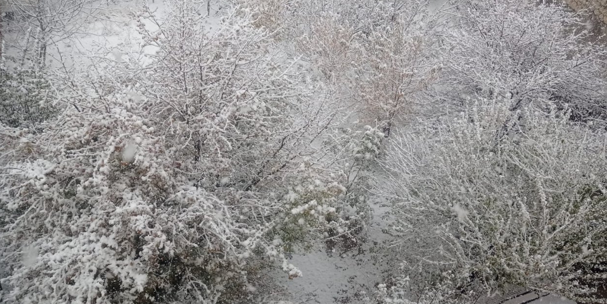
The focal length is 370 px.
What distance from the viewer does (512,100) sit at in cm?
1178

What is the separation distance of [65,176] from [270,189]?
3.95 m

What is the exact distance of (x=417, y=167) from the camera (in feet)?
32.8

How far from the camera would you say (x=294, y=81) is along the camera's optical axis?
8.75 m

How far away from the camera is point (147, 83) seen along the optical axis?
740cm

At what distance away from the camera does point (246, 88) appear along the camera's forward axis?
7015 mm

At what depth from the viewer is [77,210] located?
6550 millimetres

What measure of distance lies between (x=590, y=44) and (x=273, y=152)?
39.6 feet

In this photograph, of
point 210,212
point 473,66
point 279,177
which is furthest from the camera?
point 473,66

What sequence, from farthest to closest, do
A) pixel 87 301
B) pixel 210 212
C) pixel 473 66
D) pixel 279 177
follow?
pixel 473 66, pixel 279 177, pixel 210 212, pixel 87 301

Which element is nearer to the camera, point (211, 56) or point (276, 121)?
point (211, 56)

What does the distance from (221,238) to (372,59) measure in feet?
27.7

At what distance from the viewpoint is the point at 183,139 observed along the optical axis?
7.12m

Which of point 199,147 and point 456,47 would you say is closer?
point 199,147

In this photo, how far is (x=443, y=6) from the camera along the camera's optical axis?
1887 centimetres

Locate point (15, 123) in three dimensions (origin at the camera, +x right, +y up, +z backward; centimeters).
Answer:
(-730, 72, -933)

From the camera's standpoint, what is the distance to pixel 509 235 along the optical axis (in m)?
7.57

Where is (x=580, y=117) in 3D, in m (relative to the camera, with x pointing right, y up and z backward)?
(9.56, 1.18, -12.81)

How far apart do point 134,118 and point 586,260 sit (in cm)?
868

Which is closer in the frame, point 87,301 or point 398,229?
point 87,301

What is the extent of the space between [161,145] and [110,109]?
41.2 inches

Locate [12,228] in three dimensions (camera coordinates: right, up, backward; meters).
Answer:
(-5.31, -1.40, -6.71)

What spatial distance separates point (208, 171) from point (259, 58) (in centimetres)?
304
